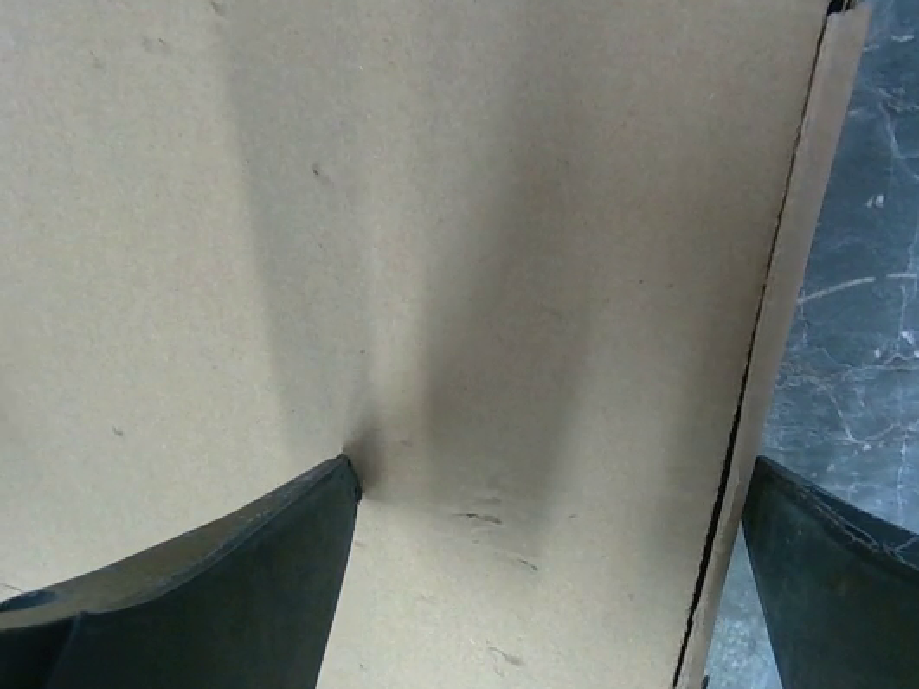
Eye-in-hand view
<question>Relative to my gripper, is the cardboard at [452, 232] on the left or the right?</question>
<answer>Hmm, left.</answer>
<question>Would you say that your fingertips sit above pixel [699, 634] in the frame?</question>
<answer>Yes.</answer>
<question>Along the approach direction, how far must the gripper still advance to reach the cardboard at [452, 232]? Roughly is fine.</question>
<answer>2 cm from the fingertips.</answer>
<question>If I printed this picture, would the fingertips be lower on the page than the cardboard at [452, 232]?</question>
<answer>Yes.</answer>
